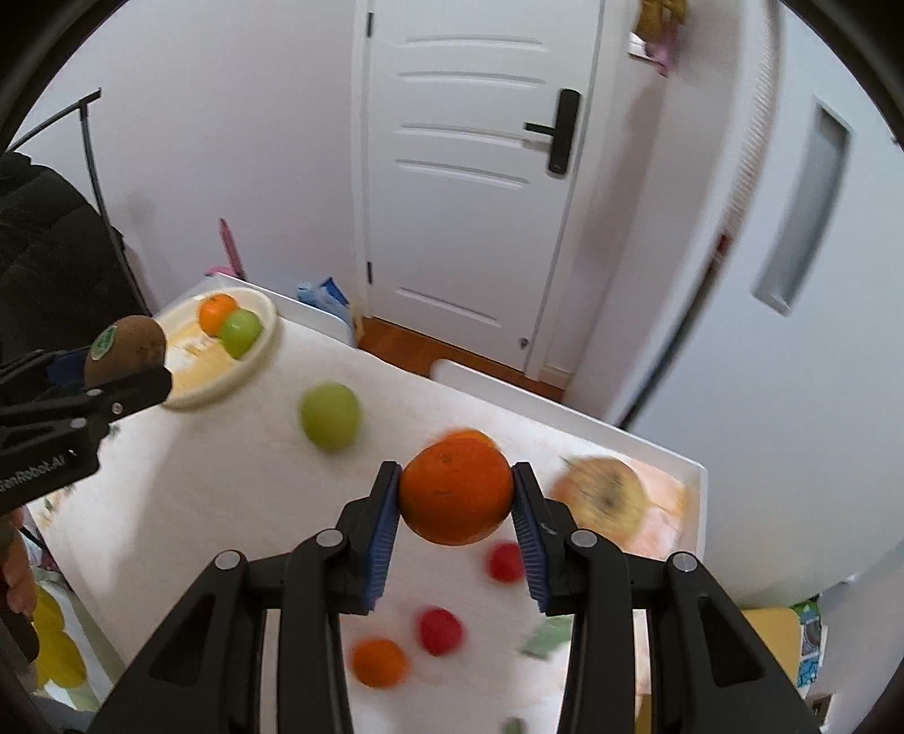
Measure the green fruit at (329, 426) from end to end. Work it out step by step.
True span: about 5.5 cm
Edge pixels: (329, 382), (329, 451)
Span in the image = 451 - 382 = 69 px
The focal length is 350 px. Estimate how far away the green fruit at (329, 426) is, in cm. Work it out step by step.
Distance from the camera = focal length * true span / span in the image = 350 * 5.5 / 69 = 27.9 cm
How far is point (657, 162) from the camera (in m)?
0.464
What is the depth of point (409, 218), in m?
1.180
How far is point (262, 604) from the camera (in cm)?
6.0
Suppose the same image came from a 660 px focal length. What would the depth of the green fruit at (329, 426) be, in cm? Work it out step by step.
Distance from the camera = focal length * true span / span in the image = 660 * 5.5 / 69 = 52.6 cm
